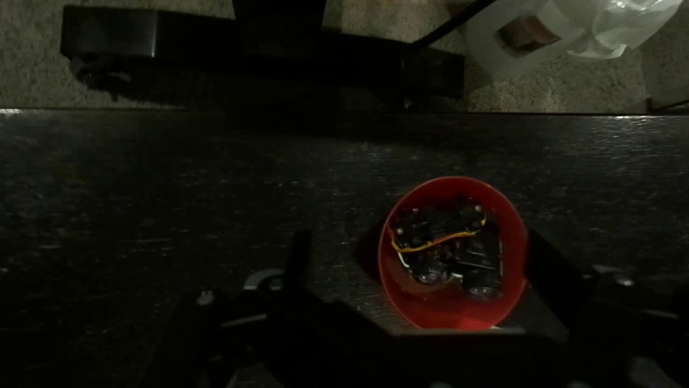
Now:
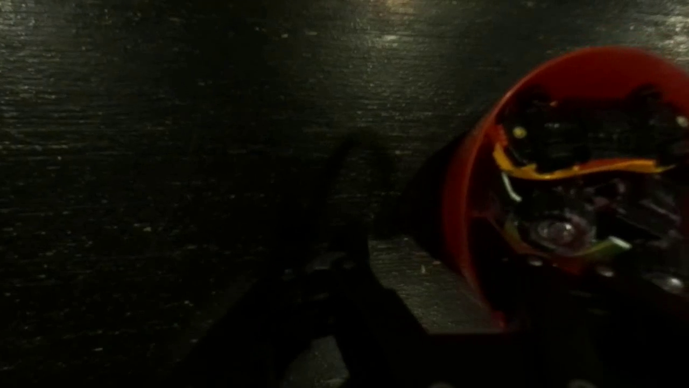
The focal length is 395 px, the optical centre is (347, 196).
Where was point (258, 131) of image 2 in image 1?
[266, 235]
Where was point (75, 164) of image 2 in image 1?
[171, 257]
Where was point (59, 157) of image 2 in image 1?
[163, 254]
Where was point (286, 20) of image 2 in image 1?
[280, 176]
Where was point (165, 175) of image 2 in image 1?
[217, 261]
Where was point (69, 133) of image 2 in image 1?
[168, 241]
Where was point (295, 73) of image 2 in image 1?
[285, 203]
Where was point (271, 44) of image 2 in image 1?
[272, 189]
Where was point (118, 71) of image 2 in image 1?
[193, 208]
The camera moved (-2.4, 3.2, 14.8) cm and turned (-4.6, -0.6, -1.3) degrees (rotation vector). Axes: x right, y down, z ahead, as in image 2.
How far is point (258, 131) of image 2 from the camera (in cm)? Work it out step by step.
Match in image 1: (266, 235)
Lens distortion: small
Corrected for the turn = (266, 235) rotated by (4.6, 0.6, 1.3) degrees = (270, 201)
Shift in y = 201 - 131 = 70 px
Pixels from centre = 201 - 196 = 5 px
Depth = (focal length · move down - pixels from centre · move ahead) / shift = (395 · 3.2 - 5 · 14.8) / 70 = (1264 - 74) / 70 = 1190 / 70 = 17.0 cm
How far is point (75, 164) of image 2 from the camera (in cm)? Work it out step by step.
Match in image 1: (171, 257)
Lens distortion: small
Corrected for the turn = (171, 257) rotated by (4.6, 0.6, 1.3) degrees = (176, 221)
Shift in x = 176 - 75 = 101 px
Pixels from centre = 176 - 347 = -171 px
Depth = (focal length · move right - pixels from centre · move ahead) / shift = (395 · (-2.4) - (-171) · 14.8) / 101 = (-948 - (-2530.8)) / 101 = 1582.8 / 101 = 15.7 cm
